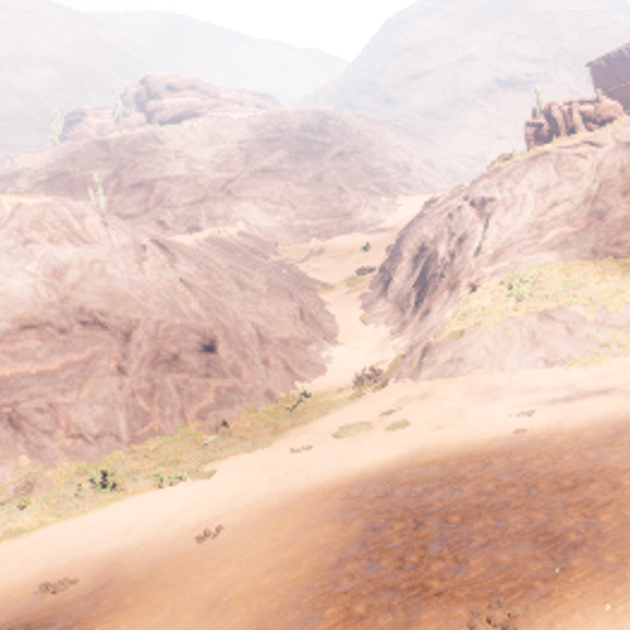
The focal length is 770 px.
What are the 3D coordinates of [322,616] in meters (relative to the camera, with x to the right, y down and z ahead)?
(0.16, 3.66, 10.14)

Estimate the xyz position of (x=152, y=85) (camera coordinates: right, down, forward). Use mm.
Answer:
(-14838, -21615, 70831)

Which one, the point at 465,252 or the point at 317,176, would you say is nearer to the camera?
the point at 465,252

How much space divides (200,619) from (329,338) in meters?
24.1

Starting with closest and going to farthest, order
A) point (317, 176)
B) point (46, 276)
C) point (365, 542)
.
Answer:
point (365, 542)
point (46, 276)
point (317, 176)

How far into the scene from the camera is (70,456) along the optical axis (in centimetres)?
2383

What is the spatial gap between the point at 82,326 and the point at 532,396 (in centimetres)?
1557

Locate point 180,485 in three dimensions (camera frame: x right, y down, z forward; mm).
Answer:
(-3088, 3926, 19550)

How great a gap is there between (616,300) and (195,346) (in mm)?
14682

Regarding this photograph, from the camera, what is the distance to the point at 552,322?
22318 millimetres

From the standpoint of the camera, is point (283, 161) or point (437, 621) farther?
point (283, 161)

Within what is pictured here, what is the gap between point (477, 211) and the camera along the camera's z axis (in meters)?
33.2

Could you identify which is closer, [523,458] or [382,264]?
[523,458]

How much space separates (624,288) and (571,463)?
430 inches

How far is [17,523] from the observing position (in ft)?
63.0

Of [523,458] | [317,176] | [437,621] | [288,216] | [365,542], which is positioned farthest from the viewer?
[317,176]

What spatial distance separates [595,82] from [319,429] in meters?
37.2

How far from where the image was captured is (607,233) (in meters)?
26.6

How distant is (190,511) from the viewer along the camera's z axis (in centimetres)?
1692

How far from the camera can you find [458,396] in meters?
21.4

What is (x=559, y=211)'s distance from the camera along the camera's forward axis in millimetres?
29117

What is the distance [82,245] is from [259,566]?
65.5 ft

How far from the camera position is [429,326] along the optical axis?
28444 mm
